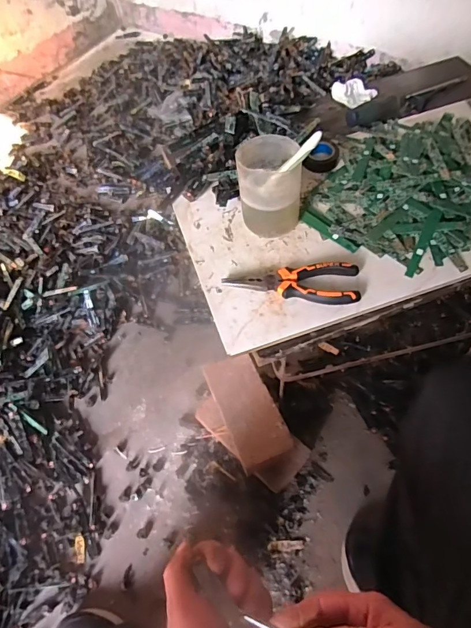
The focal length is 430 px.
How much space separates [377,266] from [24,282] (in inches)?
32.19

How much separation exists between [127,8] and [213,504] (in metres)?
1.704

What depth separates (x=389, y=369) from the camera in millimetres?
872

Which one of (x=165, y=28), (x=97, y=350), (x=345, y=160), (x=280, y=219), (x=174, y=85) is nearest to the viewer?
(x=280, y=219)

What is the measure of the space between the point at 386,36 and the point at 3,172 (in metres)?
1.166

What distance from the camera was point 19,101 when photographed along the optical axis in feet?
4.688

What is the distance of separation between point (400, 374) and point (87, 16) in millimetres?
1582

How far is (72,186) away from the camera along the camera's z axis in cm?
124.3

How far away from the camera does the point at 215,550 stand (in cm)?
36.5

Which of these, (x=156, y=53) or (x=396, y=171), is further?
(x=156, y=53)

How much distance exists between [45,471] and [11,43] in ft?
4.377

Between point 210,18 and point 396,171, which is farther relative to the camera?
point 210,18

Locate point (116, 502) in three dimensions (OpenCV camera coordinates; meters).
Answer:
(-0.221, 0.352, 0.798)

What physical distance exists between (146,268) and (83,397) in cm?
34.5

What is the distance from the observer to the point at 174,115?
52.85 inches

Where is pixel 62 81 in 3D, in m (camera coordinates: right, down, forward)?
(-0.610, -0.821, 1.507)

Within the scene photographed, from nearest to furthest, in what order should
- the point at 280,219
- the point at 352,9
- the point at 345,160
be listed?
the point at 280,219 < the point at 345,160 < the point at 352,9

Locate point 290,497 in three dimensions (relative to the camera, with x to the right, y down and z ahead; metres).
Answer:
(0.100, 0.333, 0.776)

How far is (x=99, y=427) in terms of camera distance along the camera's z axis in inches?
34.56

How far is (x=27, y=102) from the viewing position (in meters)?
1.428

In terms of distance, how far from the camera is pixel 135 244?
1.090 metres

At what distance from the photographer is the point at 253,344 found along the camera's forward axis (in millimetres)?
469

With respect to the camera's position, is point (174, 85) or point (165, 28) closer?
point (174, 85)
